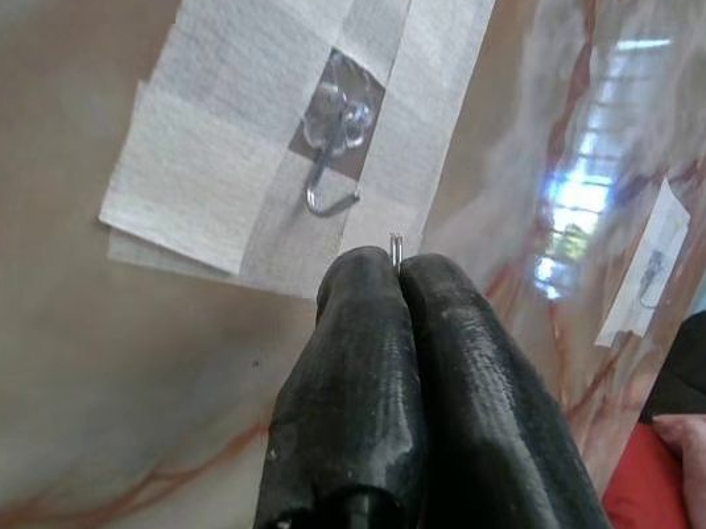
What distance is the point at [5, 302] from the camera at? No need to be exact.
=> 4 inches.
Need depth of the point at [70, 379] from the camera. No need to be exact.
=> 4 inches.
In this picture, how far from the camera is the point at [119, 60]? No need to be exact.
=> 4 inches.
